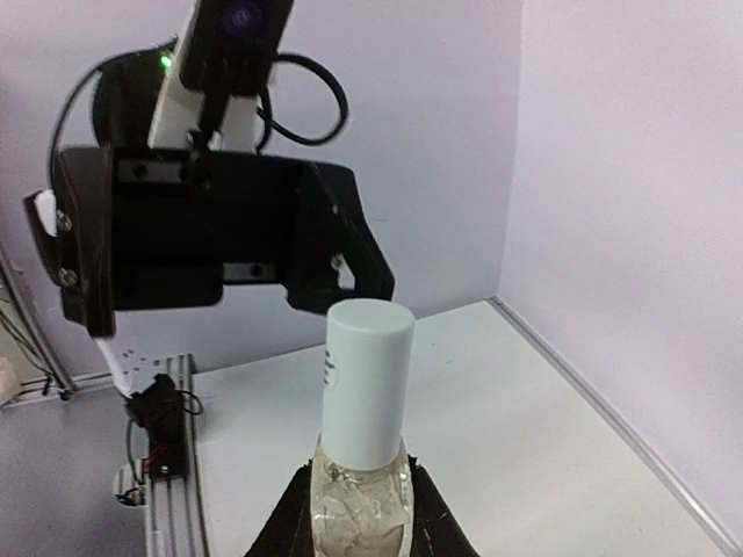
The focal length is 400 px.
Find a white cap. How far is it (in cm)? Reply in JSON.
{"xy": [369, 331], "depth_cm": 6.8}
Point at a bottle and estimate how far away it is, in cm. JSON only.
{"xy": [362, 505], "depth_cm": 7.0}
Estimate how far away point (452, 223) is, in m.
0.874
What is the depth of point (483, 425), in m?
0.639
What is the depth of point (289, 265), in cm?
17.3
